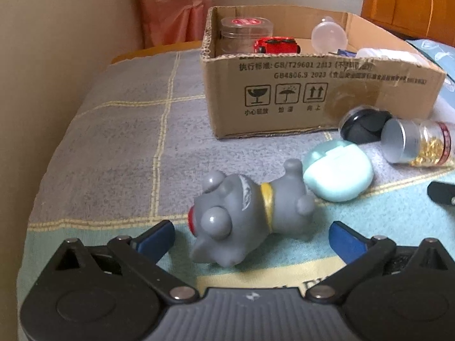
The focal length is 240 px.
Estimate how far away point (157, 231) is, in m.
0.115
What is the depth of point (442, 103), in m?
0.290
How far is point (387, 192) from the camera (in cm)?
17.6
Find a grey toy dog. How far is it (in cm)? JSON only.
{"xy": [245, 214], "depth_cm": 11.5}
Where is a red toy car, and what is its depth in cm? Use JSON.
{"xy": [277, 45], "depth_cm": 25.6}
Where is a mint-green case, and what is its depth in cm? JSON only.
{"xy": [338, 172], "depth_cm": 16.2}
